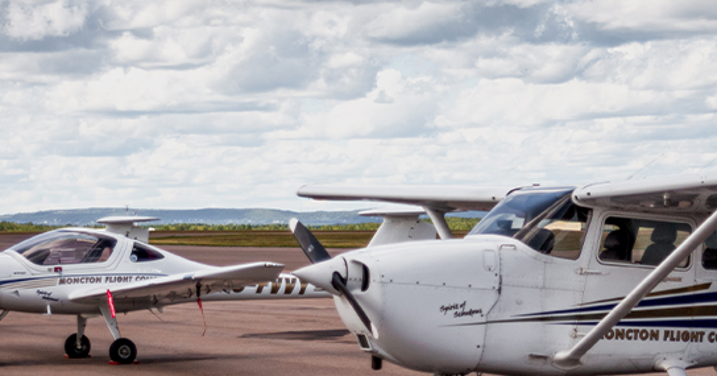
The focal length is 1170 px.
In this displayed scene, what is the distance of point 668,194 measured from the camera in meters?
9.43

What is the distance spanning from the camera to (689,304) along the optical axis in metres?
10.1

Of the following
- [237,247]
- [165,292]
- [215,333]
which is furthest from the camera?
[237,247]

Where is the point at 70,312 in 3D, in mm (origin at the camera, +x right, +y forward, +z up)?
(-4311, 17986, -1874)

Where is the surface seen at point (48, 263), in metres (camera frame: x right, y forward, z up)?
(-4.59, 17.83, -1.13)

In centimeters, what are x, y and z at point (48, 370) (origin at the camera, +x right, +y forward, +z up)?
(-424, 1642, -251)

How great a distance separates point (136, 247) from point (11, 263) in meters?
1.85

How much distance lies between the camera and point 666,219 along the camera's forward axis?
10.3 metres

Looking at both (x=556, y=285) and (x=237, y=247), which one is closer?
(x=556, y=285)

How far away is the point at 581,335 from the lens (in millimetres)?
9801

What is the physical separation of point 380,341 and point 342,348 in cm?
976

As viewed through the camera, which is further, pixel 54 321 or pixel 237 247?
pixel 237 247

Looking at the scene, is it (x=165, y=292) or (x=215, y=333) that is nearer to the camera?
(x=165, y=292)

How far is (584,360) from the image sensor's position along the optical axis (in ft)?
32.3

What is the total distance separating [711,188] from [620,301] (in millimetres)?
1337

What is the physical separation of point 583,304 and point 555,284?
0.30m

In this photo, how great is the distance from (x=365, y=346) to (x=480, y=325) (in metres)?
0.98

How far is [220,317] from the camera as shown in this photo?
88.1 ft

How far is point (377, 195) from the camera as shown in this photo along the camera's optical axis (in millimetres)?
13085

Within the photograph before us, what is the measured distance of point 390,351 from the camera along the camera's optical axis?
9.39m

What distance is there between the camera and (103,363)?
17411 mm

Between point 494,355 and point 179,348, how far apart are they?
10.7m

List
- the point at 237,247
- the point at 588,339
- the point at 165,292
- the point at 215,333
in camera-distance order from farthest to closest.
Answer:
the point at 237,247, the point at 215,333, the point at 165,292, the point at 588,339
